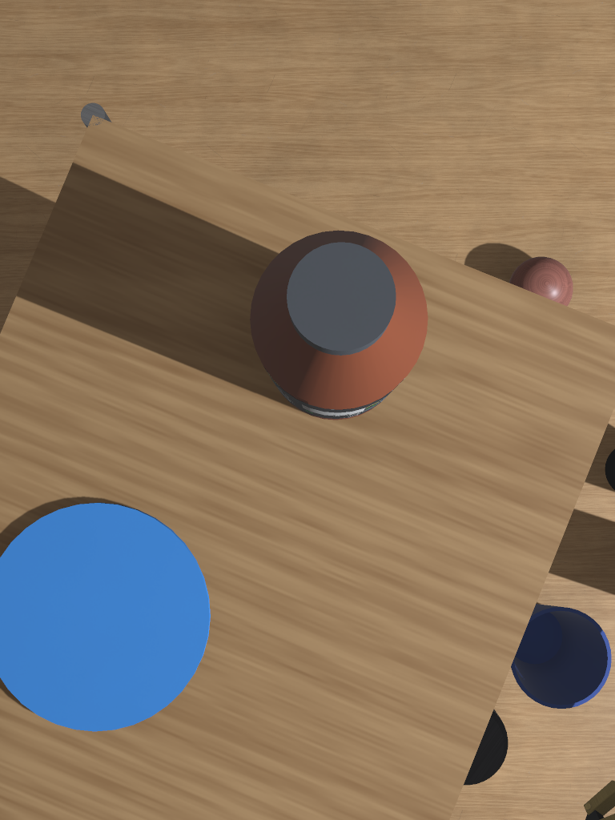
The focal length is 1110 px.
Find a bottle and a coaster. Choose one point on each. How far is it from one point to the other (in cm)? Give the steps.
Bottle: at (338, 323), depth ≈ 30.5 cm
Coaster: at (100, 617), depth ≈ 45.4 cm
Gap across the image ≈ 14.3 cm
Depth gap = 45.4 - 30.5 = 14.9 cm
Straight-line distance = √(gap across the image² + depth gap²) = √(14.3² + 14.9²) = 20.7 cm
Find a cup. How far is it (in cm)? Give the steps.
Location: (561, 657)
Edge pixels: (545, 706), (582, 613)
Size in pixels = √((582 - 545)² + (706 - 613)²) = 100 px
Actual size ≈ 7.9 cm
Distance = focal length × actual size / size in pixels = 1110 × 7.9 / 100 = 87.7 cm
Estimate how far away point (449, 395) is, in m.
0.46
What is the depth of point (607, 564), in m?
0.99
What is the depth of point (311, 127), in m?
1.01
